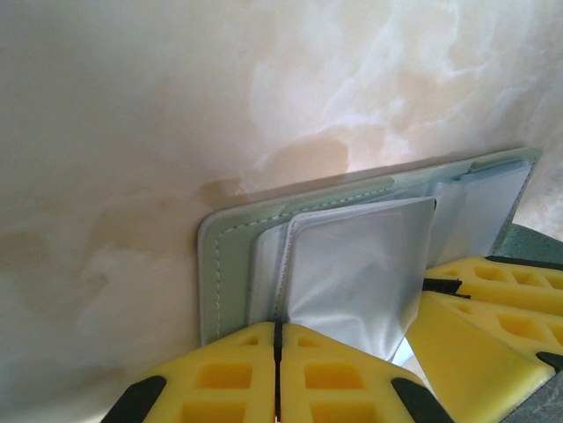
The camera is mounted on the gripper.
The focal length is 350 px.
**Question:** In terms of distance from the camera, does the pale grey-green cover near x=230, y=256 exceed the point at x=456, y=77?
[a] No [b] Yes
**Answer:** [a] No

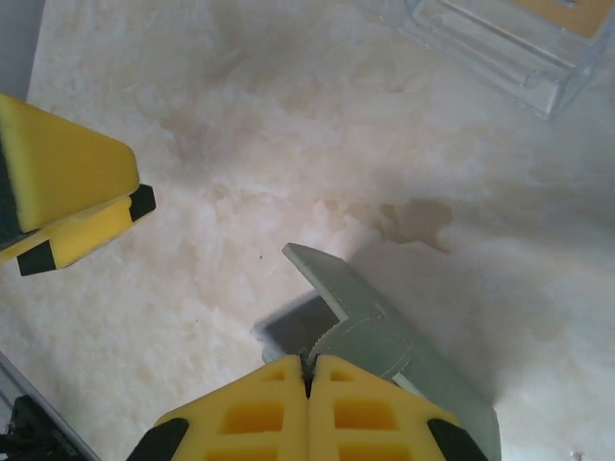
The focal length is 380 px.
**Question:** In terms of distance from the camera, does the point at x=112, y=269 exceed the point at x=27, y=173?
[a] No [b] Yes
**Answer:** [b] Yes

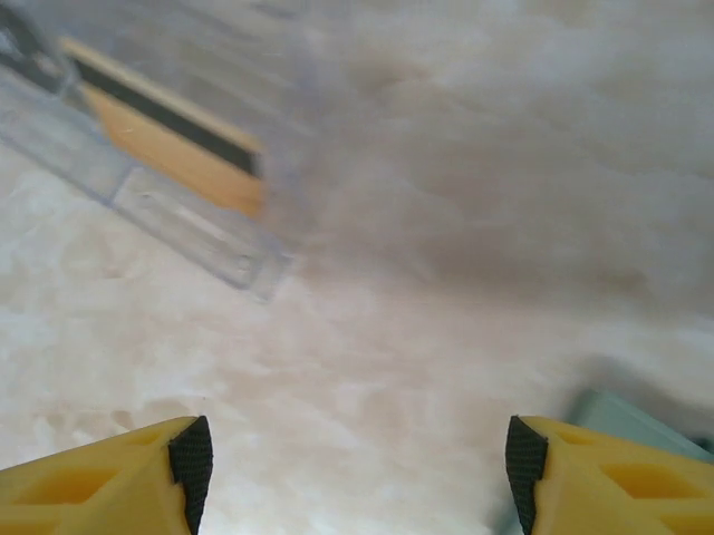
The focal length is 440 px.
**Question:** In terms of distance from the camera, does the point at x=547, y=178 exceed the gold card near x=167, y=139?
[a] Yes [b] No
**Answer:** [a] Yes

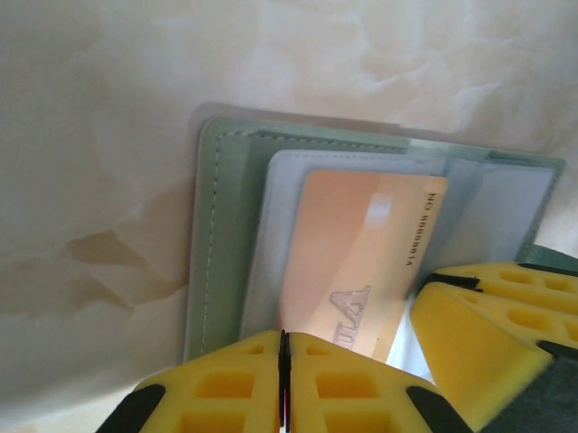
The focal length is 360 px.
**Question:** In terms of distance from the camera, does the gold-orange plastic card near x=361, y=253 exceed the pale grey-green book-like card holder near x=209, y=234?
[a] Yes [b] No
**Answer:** [a] Yes

